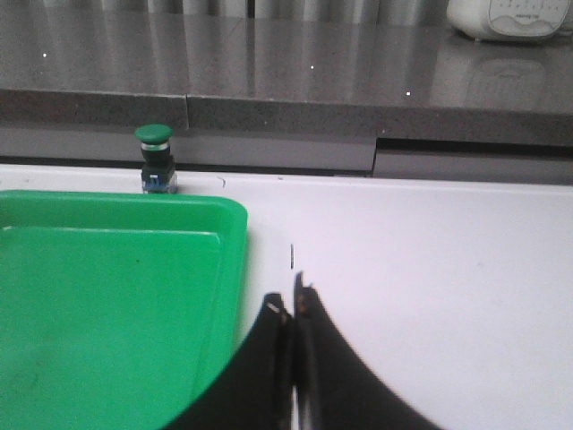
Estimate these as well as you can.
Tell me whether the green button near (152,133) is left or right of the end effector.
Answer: Relative to the gripper, the green button near (152,133) is on the left.
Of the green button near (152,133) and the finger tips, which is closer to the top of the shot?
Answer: The green button near (152,133) is closer to the top edge than the finger tips.
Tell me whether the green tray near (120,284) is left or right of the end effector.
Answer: Relative to the gripper, the green tray near (120,284) is on the left.
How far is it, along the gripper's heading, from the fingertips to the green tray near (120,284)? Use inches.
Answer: The along-axis distance from the fingertips to the green tray near (120,284) works out to 8 inches.
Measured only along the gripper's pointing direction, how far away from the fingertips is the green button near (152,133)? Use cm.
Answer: The forward offset of the green button near (152,133) from the gripper's fingertips along the approach axis is 35 centimeters.
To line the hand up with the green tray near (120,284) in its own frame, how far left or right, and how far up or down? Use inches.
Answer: Aligning the claw with the green tray near (120,284) in the gripper's frame takes 5 inches left and 5 inches down.
